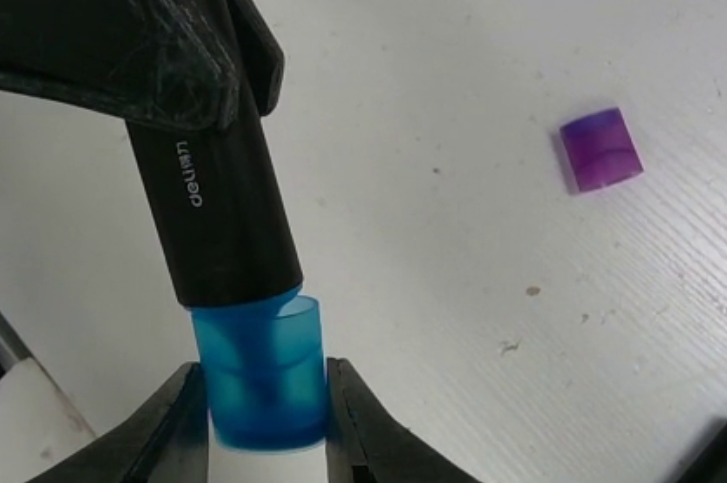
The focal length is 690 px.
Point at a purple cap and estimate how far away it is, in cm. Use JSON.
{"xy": [600, 152], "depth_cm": 29.0}
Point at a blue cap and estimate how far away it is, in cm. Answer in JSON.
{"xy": [261, 355], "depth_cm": 13.1}
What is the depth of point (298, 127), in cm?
33.9
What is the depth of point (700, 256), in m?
0.290
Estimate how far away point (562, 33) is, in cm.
31.1
